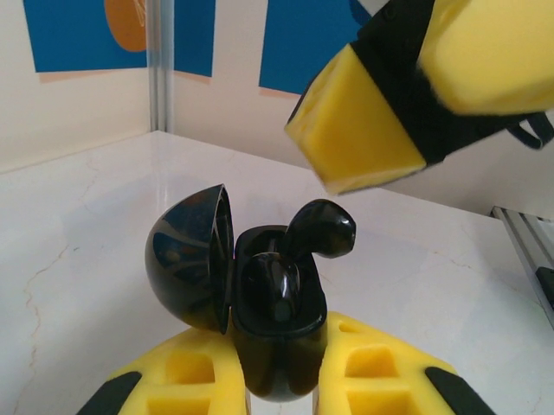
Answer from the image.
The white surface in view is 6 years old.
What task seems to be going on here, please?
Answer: Two grippers seem to be working together to put an earbud into its case or take it out.
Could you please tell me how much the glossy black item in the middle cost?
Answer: I can't tell its price from the photo.
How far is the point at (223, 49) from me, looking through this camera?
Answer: Somewhere near 69.8 centimetres.
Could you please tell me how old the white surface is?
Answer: 6 years old.
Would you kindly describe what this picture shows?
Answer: An open, glossy black earbud case with an earbud sticking out of it is held between yellow gripper fingers above a white surface, with another yellow and black gripper at the upper right and blue sheets on the wall behind.
